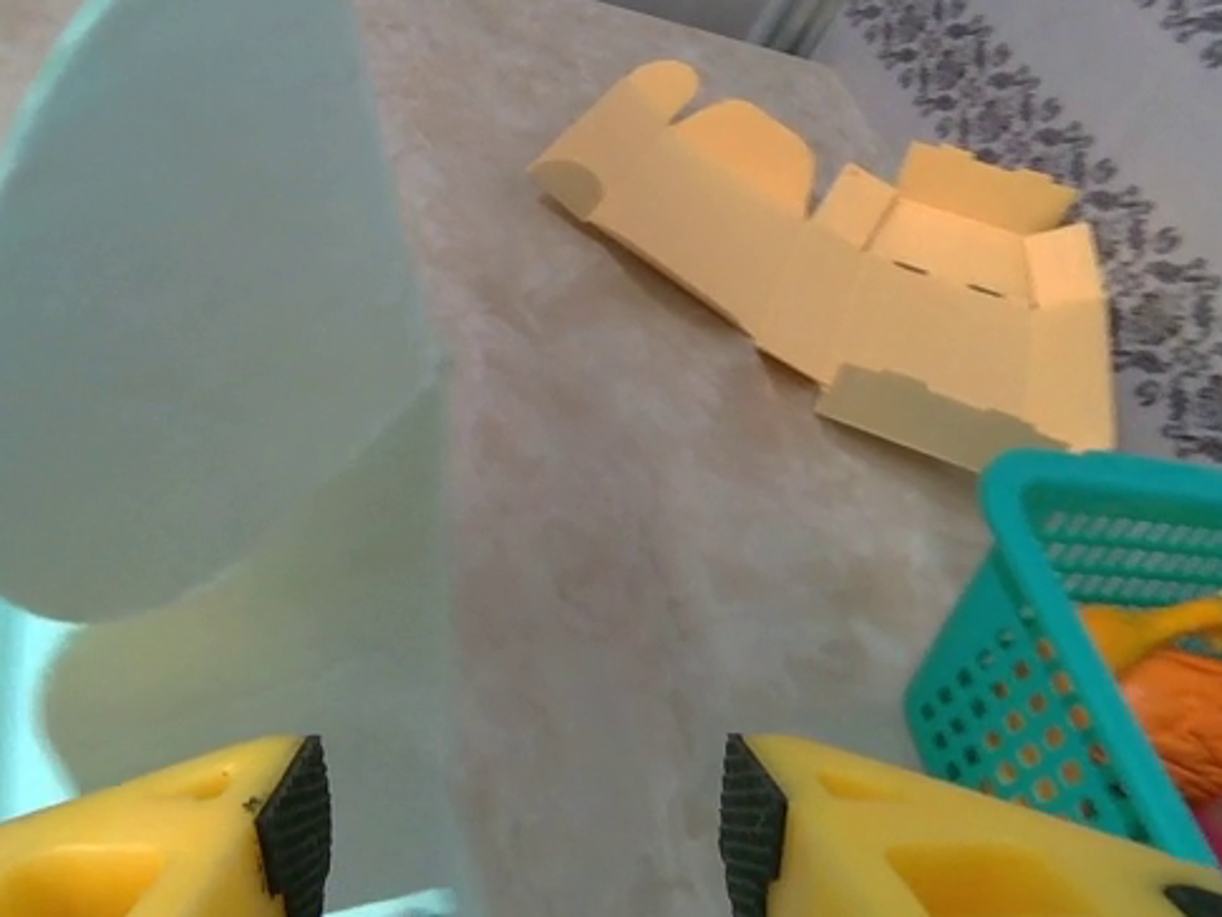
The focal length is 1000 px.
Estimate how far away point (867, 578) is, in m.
0.41
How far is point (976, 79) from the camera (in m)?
0.65
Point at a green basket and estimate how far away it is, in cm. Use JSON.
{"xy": [1019, 716], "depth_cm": 30.2}
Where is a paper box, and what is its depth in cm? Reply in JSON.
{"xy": [936, 296], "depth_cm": 57.0}
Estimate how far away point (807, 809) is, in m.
0.07
